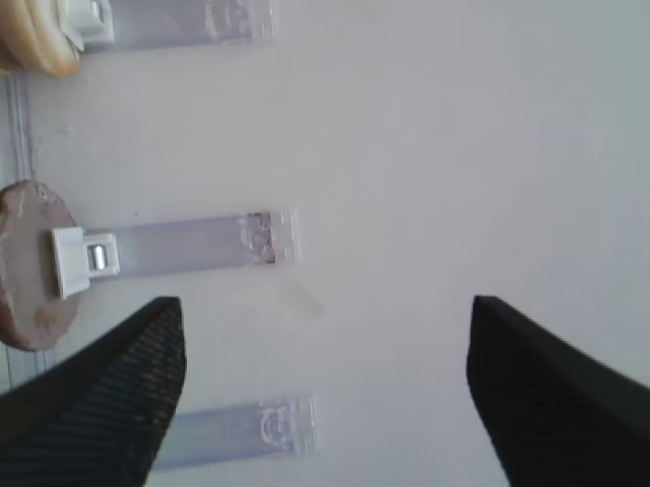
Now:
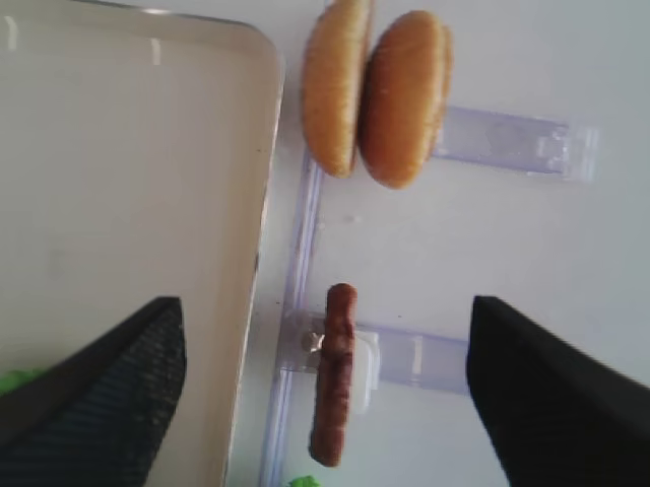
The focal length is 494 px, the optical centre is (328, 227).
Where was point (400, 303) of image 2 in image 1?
[136, 200]
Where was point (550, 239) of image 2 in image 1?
[261, 103]
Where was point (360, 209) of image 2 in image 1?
[70, 119]
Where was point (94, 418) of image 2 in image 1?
on the gripper
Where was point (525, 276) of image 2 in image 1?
[247, 143]
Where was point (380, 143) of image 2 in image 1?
out of view
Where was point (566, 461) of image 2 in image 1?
on the gripper
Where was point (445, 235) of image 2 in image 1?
[160, 124]
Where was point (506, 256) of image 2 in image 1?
[224, 129]
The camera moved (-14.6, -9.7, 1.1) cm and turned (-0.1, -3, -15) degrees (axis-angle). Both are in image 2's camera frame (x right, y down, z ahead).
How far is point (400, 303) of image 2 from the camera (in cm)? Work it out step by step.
In image 1: (136, 200)
Lens distortion: small
Without the rotation = (136, 200) rotated by (0.1, 3, 15) degrees = (178, 155)
Shift in x = 178 − 400 = -222 px
Pixels from centre = 178 − 328 = -150 px
Depth = (focal length × move right − pixels from centre × move ahead) / shift = (494 × (-14.6) − (-150) × 1.1) / (-222) = (-7212.4 − (-165)) / (-222) = -7047.4 / (-222) = 31.7 cm
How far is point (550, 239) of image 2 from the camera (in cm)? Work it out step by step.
In image 1: (261, 103)
Lens distortion: small
Without the rotation = (261, 103) rotated by (0.1, 3, 15) degrees = (321, 93)
Shift in x = 321 − 550 = -229 px
Pixels from centre = 321 − 328 = -7 px
Depth = (focal length × move right − pixels from centre × move ahead) / shift = (494 × (-14.6) − (-7) × 1.1) / (-229) = (-7212.4 − (-7.7)) / (-229) = -7204.7 / (-229) = 31.5 cm
